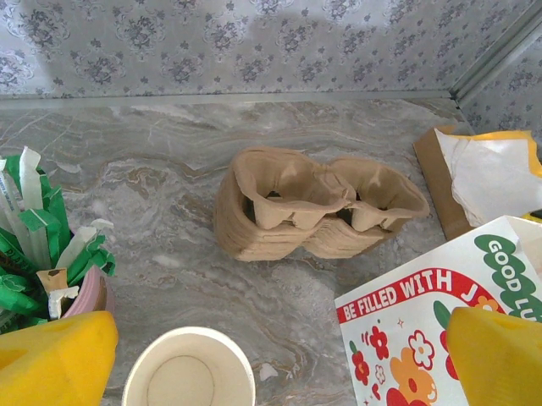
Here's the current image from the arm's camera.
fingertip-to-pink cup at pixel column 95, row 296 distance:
9.2 inches.
